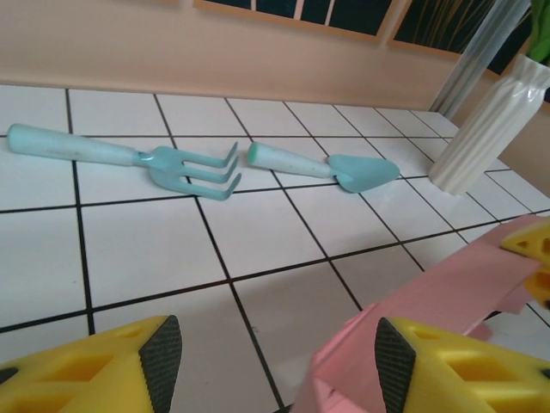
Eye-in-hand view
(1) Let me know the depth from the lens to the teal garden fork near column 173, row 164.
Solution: Somewhere near 343 mm.
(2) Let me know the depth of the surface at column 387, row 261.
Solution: Somewhere near 340 mm.
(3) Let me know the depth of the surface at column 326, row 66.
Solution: Somewhere near 574 mm.
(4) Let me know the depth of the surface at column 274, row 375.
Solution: Somewhere near 227 mm.
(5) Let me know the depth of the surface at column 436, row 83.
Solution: Somewhere near 730 mm.
